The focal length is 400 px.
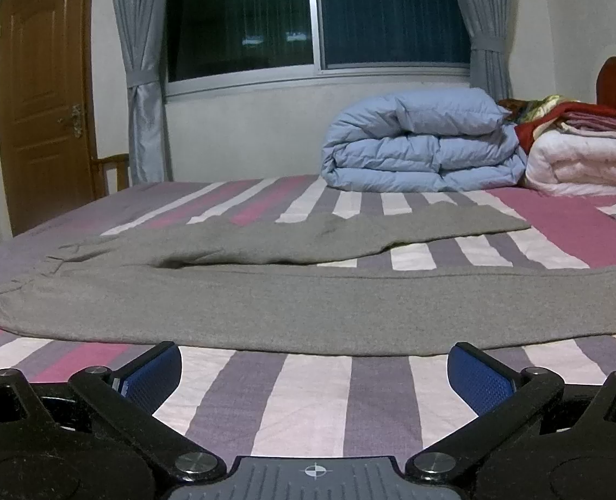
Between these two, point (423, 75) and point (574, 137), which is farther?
point (423, 75)

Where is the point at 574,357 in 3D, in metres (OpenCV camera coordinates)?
(0.216, 0.088, 0.269)

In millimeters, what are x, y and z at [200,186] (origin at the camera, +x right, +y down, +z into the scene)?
(-388, -230, 1414)

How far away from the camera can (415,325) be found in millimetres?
356

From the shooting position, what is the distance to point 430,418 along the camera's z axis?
0.233 meters

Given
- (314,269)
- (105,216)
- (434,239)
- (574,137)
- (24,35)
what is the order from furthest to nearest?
(24,35) > (105,216) > (574,137) > (434,239) > (314,269)

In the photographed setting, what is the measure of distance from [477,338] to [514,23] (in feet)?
6.428

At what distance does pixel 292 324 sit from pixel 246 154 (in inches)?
65.13

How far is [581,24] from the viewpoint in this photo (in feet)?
4.170

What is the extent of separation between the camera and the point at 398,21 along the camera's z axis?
1.732 meters

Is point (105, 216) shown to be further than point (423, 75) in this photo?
No

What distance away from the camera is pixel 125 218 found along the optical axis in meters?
0.967

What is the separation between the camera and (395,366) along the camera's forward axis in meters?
0.303

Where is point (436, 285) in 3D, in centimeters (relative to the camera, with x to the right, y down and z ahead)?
(14.2, 3.9, 43.4)

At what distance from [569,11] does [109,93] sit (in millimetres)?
2332

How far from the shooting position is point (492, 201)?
2.671 ft

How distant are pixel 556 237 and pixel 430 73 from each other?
1.489 meters

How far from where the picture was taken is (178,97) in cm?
189.6

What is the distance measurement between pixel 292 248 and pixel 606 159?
2.815 ft

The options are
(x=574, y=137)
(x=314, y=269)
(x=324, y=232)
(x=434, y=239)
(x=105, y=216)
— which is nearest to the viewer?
(x=314, y=269)

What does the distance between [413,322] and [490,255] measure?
22.4 cm

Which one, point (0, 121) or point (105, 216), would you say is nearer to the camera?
point (105, 216)

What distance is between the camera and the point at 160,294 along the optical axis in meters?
0.455
